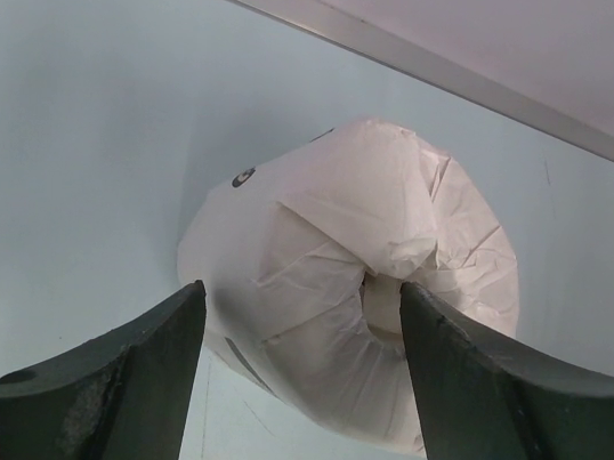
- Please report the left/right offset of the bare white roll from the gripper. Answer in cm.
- 2.0 centimetres to the right
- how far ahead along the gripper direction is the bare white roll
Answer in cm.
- around 0.8 centimetres
